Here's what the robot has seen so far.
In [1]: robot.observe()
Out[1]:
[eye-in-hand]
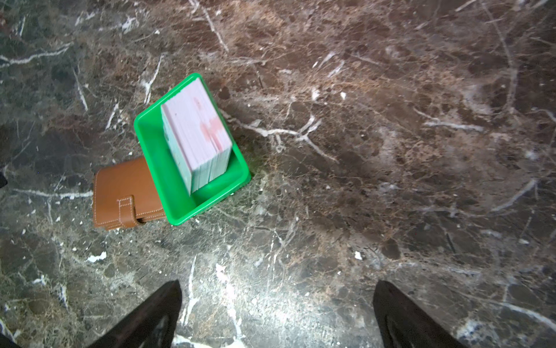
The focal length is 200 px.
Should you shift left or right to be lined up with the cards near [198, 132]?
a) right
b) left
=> b)
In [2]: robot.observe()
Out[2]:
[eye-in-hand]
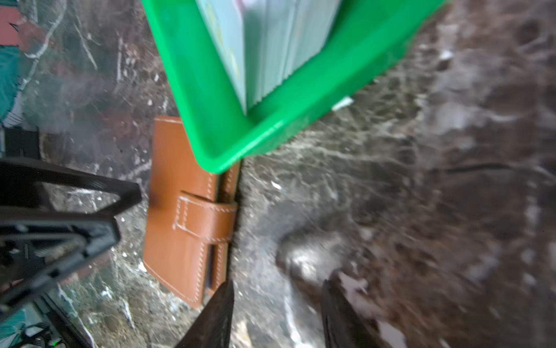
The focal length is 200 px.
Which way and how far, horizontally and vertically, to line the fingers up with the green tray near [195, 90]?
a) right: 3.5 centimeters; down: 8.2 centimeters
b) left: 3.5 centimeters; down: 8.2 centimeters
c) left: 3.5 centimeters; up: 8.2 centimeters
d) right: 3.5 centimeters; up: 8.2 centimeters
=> c)
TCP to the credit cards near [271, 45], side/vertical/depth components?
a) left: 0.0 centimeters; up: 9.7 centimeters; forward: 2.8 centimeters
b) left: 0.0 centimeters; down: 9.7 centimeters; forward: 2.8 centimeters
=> a)
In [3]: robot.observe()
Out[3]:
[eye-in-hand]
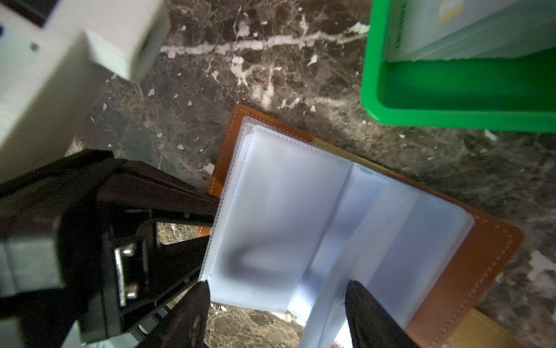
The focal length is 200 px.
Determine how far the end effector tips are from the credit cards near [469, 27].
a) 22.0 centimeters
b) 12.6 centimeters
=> b)
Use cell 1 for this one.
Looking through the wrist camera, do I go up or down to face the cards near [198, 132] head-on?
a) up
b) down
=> a)
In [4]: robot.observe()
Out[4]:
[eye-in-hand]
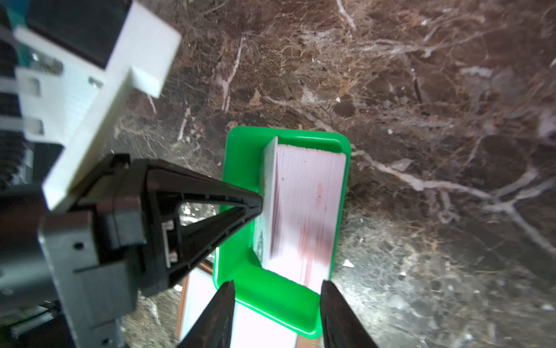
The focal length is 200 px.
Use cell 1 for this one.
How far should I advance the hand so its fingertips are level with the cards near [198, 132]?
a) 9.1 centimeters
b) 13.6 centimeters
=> b)
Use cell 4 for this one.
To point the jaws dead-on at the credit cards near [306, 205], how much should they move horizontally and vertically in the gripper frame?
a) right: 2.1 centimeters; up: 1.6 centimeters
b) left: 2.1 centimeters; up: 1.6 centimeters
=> a)
